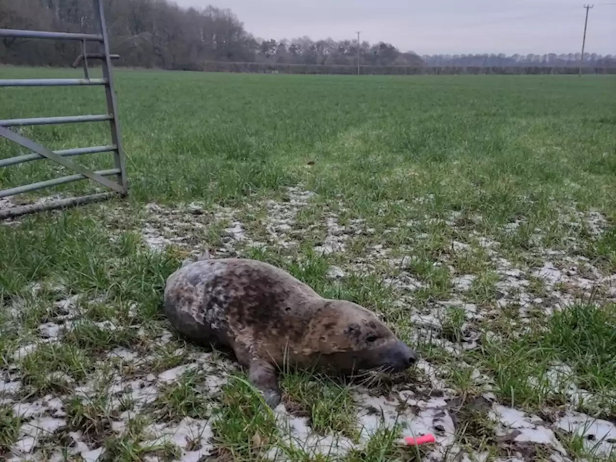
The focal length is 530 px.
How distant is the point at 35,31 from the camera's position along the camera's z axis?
4.01m

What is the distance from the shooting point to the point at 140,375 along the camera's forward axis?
2.13m

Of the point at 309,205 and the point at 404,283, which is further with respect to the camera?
the point at 309,205

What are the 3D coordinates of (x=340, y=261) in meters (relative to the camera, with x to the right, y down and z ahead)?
(0.20, 0.20, 3.38)

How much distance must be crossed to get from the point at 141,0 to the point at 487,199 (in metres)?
17.8

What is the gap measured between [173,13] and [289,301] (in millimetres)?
43321

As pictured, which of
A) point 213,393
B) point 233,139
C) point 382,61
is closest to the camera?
point 213,393

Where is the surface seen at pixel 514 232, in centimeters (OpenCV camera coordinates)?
(151, 1, 387)

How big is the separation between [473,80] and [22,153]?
1499 inches

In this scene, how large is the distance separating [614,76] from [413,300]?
184 feet

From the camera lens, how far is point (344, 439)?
1.79 m

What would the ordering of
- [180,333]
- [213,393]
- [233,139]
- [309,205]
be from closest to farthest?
[213,393]
[180,333]
[309,205]
[233,139]

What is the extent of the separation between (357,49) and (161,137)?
76.4 metres

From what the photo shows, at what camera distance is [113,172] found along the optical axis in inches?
186

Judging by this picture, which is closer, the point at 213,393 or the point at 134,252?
the point at 213,393

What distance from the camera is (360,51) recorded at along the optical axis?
78688 millimetres

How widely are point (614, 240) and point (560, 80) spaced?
1625 inches

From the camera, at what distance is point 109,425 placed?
1.84 m

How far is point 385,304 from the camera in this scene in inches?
108

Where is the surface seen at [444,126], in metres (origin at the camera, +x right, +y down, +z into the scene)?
(2.45, -1.88, 9.52)

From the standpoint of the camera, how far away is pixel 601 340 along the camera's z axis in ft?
7.61

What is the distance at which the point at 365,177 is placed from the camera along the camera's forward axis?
18.1 feet

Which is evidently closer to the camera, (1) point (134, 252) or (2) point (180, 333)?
(2) point (180, 333)
